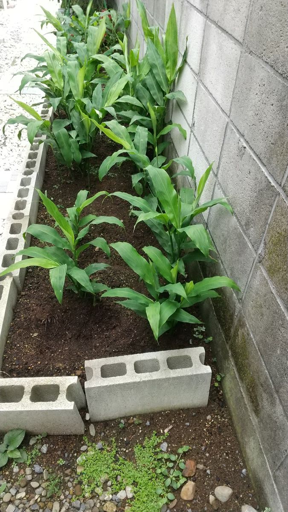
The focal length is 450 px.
Q: Please tell me how long the broad green leaf at x=171, y=44 is. Roughly is fine.
A: 1 foot
Q: How far does the camera sit from the broad green leaf at x=171, y=44? Roughly is fine.
A: 6 feet
